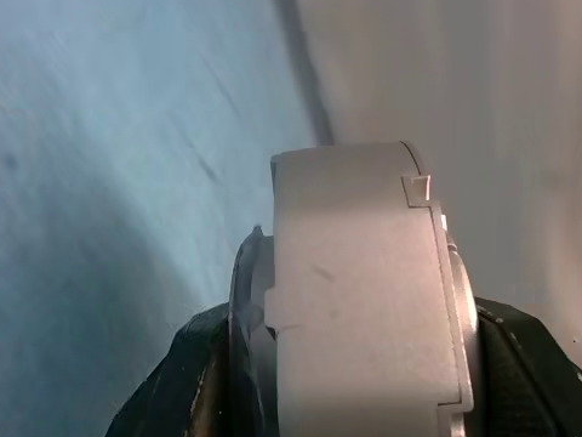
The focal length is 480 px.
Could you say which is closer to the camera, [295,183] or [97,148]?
[295,183]

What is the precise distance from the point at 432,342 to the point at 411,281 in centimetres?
1.0

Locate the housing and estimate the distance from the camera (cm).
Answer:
(358, 341), 6.9 cm

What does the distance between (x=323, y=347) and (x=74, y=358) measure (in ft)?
0.24

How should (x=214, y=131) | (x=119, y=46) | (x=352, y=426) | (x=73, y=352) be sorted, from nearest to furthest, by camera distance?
(x=352, y=426)
(x=73, y=352)
(x=119, y=46)
(x=214, y=131)

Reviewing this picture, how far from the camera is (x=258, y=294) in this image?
81 mm

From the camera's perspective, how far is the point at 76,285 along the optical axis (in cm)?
11.7

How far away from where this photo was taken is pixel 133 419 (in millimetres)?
65

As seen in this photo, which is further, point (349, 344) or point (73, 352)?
point (73, 352)

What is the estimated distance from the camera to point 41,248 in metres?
0.11

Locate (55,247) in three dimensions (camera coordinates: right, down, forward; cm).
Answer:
(-5.5, 0.7, 11.1)

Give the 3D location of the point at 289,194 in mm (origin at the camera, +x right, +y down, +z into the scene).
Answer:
(0, -4, 87)

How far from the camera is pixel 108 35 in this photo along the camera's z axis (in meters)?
0.15

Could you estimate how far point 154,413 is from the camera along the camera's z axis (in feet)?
0.21

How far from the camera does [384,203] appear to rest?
0.08 meters

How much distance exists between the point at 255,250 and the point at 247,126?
0.19 m

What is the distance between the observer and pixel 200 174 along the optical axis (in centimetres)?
19.9

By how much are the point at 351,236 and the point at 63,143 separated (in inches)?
3.22
